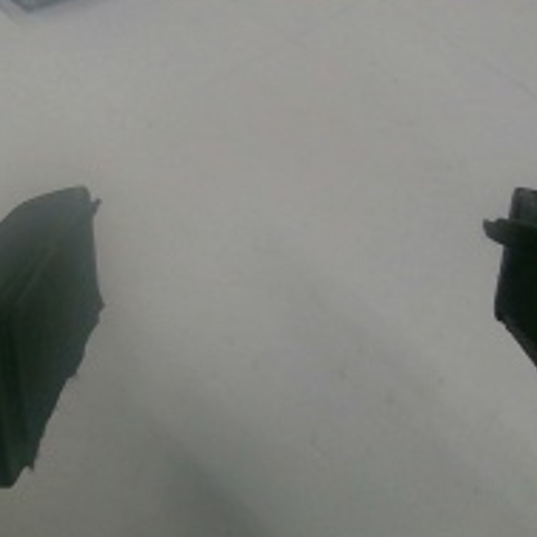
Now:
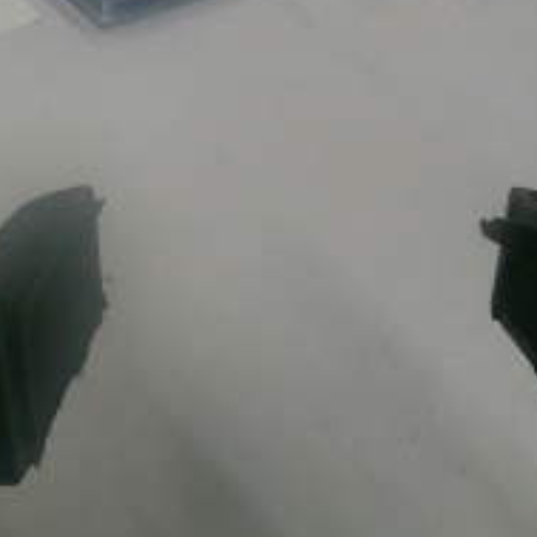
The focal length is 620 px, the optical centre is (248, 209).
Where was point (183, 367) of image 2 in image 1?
[116, 321]
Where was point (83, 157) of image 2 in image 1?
[11, 131]
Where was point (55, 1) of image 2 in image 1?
out of view
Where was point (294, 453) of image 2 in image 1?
[226, 392]
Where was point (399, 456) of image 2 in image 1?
[327, 389]
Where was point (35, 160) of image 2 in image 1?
out of view
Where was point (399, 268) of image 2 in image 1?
[325, 220]
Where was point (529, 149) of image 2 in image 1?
[450, 107]
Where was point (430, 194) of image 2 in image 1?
[354, 152]
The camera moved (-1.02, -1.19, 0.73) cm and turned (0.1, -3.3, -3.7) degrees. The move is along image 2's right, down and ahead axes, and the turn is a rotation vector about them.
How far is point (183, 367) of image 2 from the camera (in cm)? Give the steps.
Match in image 1: (116, 321)
Lens distortion: small
With the camera's turn undone = (116, 321) rotated by (-0.1, 3.3, 3.7) degrees = (146, 313)
Parallax in y = 313 - 367 = -54 px
Pixels from centre = 313 - 209 = 104 px
Depth = (focal length * move down - pixels from centre * move ahead) / parallax = (620 * (-1.19) - 104 * 0.73) / (-54) = (-737.8 - 75.92) / (-54) = -813.72 / (-54) = 15.1 cm
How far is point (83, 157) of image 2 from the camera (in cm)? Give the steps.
Match in image 1: (11, 131)
Lens distortion: small
With the camera's turn undone = (11, 131) rotated by (-0.1, 3.3, 3.7) degrees = (56, 120)
Parallax in y = 120 - 157 = -37 px
Pixels from centre = 120 - 209 = -89 px
Depth = (focal length * move down - pixels from centre * move ahead) / parallax = (620 * (-1.19) - (-89) * 0.73) / (-37) = (-737.8 - (-64.97)) / (-37) = -672.83 / (-37) = 18.2 cm
